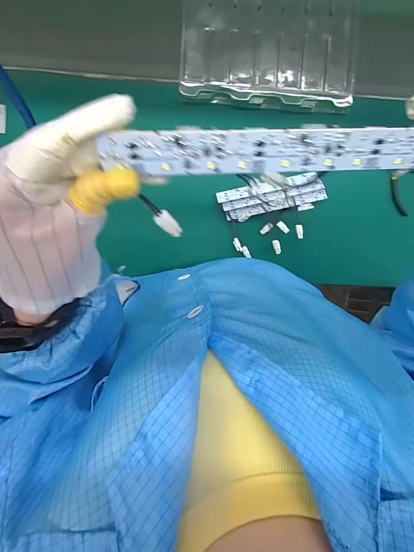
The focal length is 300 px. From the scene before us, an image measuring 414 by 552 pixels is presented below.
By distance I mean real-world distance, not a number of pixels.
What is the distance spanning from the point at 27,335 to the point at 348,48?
64.4 cm

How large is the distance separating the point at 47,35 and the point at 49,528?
923 millimetres

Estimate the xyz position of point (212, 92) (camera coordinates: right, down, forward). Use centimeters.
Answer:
(1.1, -33.0, 49.3)

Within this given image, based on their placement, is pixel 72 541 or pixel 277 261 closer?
pixel 72 541

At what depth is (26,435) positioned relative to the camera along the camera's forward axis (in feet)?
0.881

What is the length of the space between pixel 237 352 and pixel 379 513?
112mm

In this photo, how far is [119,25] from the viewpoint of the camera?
0.760m

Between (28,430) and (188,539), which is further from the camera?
(28,430)

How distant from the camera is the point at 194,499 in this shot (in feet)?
0.615

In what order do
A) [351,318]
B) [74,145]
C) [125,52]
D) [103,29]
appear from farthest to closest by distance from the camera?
1. [125,52]
2. [103,29]
3. [351,318]
4. [74,145]

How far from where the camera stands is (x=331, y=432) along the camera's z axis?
0.198 meters

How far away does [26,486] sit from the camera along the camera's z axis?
0.790 ft

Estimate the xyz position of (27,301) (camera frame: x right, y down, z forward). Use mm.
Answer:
(-108, 14, 188)

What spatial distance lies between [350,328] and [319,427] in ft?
0.572

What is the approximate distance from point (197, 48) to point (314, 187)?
13.09 inches

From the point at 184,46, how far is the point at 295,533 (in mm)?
635

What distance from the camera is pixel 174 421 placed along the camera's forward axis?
0.607 feet

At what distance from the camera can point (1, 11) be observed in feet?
1.865

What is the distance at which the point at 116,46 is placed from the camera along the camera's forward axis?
2.596 ft

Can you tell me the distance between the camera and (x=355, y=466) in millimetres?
185

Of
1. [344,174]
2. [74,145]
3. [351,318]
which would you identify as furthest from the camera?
[344,174]

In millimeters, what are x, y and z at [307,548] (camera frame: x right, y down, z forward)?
(53, 140, 176)

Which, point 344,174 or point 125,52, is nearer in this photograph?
point 344,174
